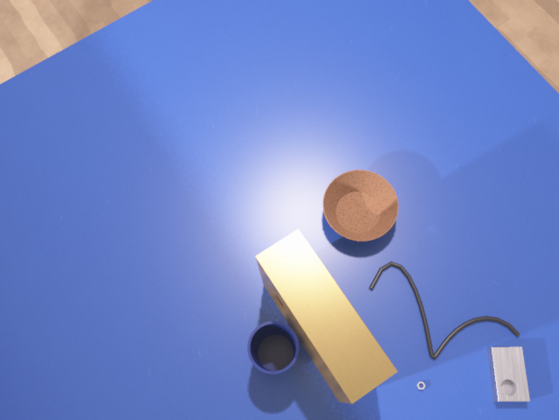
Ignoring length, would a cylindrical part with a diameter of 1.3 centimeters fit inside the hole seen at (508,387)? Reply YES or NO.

YES

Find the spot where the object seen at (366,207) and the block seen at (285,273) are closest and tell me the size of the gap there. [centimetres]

6.5 centimeters

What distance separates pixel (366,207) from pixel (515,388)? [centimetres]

32.1 centimeters

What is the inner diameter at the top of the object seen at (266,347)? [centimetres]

5.8 centimeters

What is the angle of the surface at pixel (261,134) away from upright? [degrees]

90 degrees

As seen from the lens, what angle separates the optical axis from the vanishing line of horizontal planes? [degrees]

71 degrees

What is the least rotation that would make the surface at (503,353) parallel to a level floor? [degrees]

0 degrees

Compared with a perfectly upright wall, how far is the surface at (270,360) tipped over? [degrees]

90 degrees

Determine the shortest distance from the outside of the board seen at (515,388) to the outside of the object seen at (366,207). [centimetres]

21.1 centimeters

